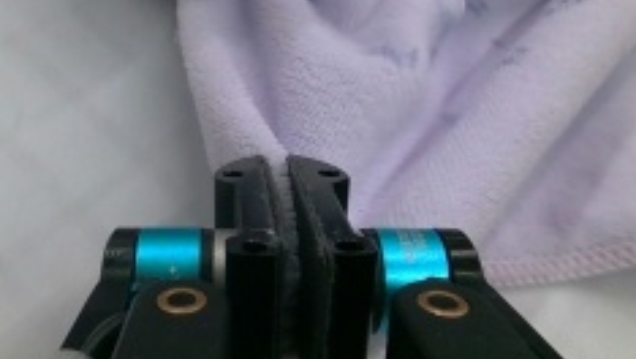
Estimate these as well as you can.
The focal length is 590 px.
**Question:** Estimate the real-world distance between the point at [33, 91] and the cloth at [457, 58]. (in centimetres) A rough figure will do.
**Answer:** Around 12 centimetres, point to point.

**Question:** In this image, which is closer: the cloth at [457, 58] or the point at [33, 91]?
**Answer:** It looks like the point at [33, 91] is nearer.

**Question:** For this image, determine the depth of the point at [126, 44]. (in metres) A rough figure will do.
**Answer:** Somewhere near 0.15 metres.

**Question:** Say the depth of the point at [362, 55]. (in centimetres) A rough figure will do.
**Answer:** About 14 centimetres from the camera.

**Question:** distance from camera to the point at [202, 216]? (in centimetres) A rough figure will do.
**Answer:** Depth: 13 centimetres.

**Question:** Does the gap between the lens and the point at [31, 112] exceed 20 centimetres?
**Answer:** nope

